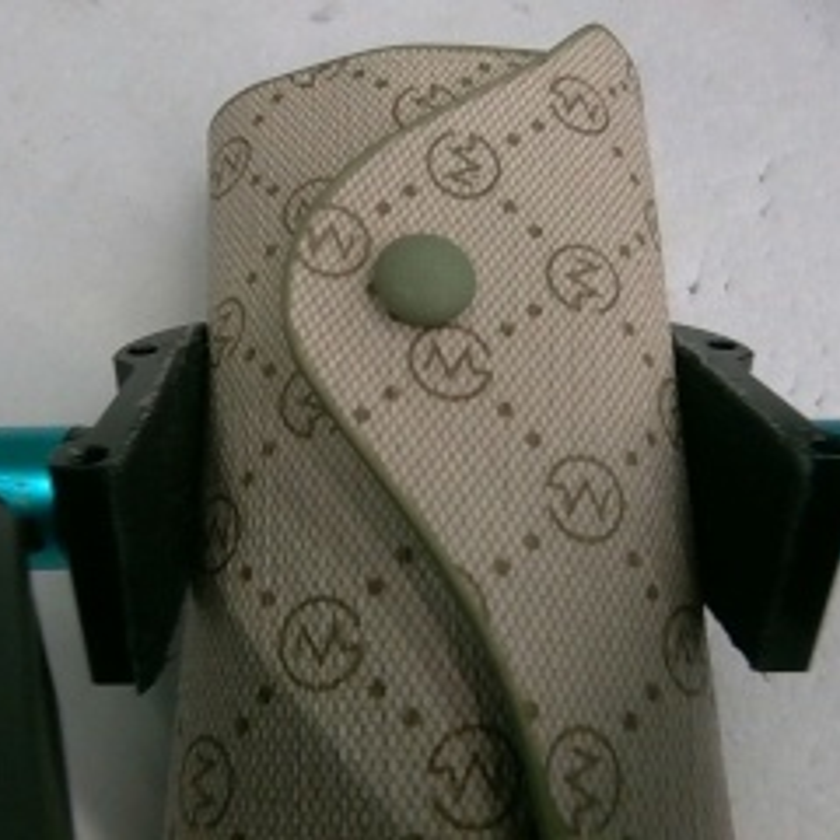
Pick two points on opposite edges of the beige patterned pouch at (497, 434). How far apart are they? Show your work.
Actual size ≈ 5.0 cm
Endpoints: (215, 434), (677, 434)
Size in pixels = 677 - 215 = 462 px
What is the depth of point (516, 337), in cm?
7.9
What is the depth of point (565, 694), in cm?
7.0
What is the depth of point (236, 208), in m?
0.093
